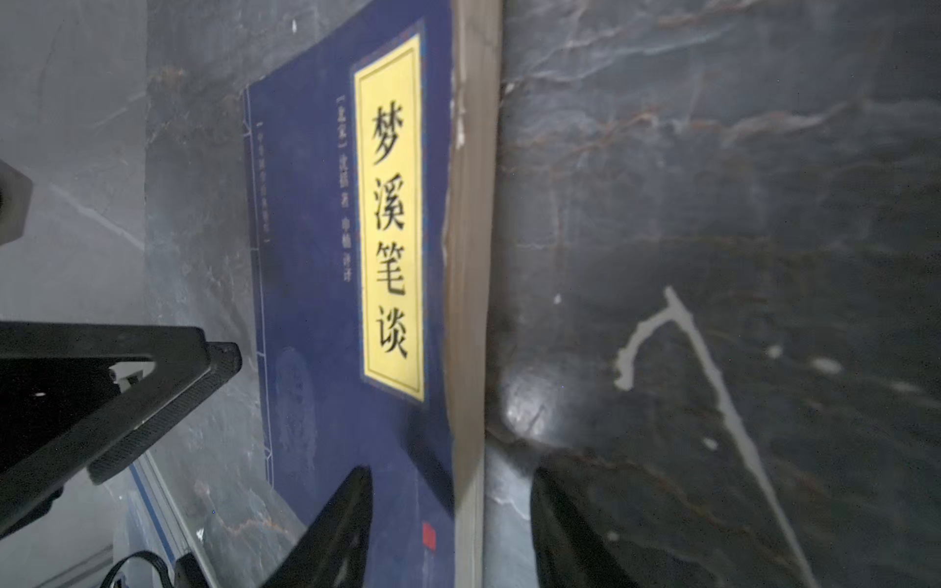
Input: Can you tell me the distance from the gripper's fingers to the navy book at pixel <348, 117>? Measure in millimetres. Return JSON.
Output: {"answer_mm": 110}
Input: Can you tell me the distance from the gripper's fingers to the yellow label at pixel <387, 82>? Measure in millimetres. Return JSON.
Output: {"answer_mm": 108}
